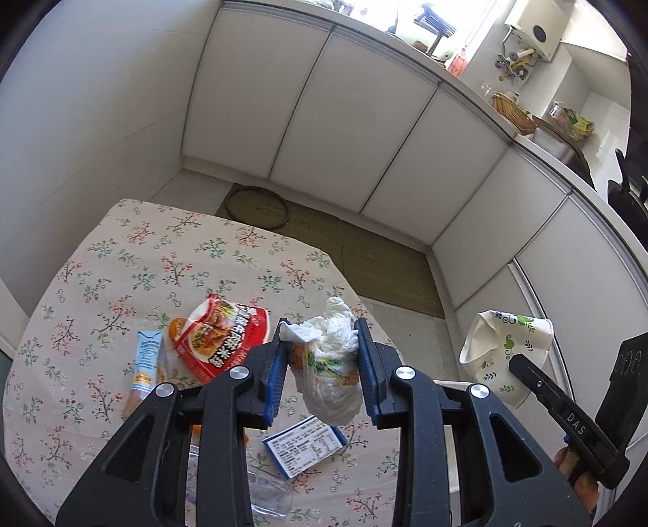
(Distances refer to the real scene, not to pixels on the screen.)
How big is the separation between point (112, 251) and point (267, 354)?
1.261 feet

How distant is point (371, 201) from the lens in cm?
99.0

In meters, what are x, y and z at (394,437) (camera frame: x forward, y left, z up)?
(0.297, -0.104, -0.254)

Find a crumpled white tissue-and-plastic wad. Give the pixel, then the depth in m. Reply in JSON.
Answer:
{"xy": [329, 360], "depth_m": 0.094}

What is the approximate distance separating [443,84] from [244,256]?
0.841m

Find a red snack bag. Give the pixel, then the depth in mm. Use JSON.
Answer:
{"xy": [220, 340], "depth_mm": 250}

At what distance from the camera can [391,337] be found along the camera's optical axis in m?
0.782

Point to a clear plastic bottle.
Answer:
(263, 487)

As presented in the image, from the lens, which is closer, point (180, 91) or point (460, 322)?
point (180, 91)

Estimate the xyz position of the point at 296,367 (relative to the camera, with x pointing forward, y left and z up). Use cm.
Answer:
(10.0, 1.2, -4.3)

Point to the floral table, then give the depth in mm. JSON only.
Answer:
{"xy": [122, 259], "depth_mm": 295}

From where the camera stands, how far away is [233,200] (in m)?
0.899

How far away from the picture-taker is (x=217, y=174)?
932 mm

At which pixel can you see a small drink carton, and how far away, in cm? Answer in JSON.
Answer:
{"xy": [146, 360], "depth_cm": 18.5}

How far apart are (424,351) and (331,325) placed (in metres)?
0.823

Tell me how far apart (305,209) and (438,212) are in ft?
1.907

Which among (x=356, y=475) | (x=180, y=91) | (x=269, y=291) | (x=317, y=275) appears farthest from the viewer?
(x=180, y=91)

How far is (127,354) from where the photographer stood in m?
0.228

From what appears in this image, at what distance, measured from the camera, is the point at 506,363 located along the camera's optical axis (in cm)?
16.6

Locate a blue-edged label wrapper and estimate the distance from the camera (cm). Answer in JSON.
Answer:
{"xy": [303, 444], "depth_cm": 23.7}

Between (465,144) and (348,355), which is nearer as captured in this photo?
(348,355)

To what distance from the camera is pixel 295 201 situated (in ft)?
3.379

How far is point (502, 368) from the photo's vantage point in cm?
16.6
